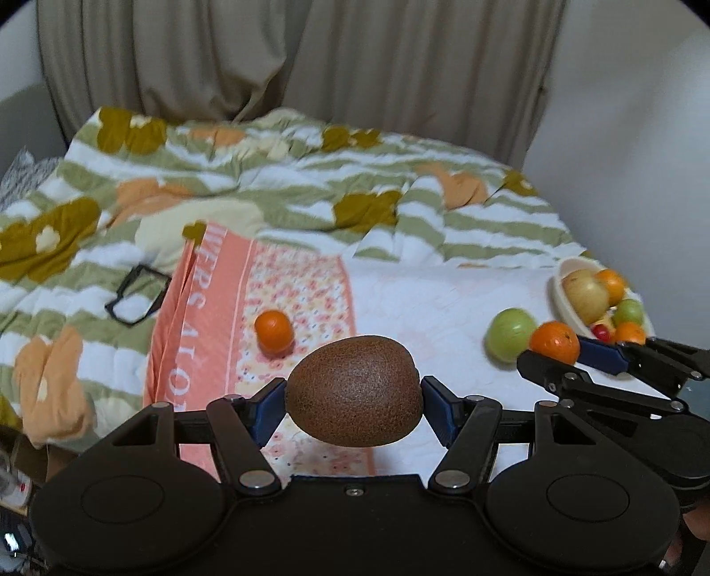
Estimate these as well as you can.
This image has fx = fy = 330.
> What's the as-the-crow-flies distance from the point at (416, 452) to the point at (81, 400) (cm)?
I get 51.7cm.
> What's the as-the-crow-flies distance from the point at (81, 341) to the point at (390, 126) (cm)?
I get 135.6cm.
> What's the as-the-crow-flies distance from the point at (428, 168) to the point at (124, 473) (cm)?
I get 100.6cm.
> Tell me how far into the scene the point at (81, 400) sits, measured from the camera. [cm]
Approximately 38.7cm.
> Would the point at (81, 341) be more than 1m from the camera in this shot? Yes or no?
No.
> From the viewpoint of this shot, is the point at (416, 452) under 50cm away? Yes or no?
Yes.
